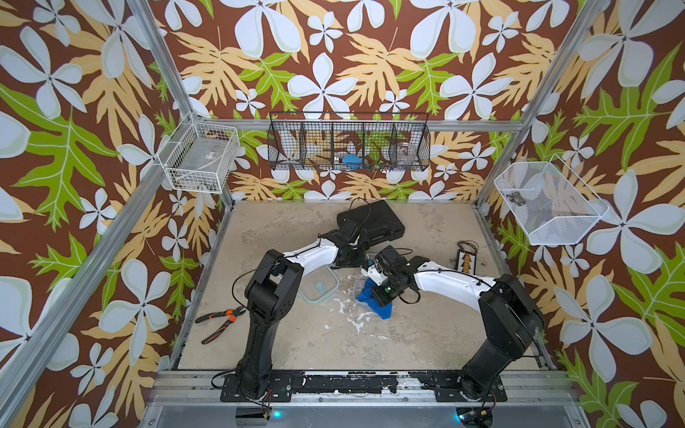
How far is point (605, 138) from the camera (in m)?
0.657
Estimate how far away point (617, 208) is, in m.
0.627
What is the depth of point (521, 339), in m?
0.459
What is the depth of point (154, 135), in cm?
76.4
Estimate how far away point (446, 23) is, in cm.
72.4
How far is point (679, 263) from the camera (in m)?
0.509
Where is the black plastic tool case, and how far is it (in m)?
(369, 224), 1.061 m
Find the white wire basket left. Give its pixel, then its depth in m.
(202, 157), 0.870 m
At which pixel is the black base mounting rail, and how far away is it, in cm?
(445, 388), 75.3 cm
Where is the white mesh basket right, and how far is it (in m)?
(558, 208), 0.807 m
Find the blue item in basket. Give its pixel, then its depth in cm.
(352, 161), 95.6 cm
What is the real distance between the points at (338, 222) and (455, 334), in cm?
59.7
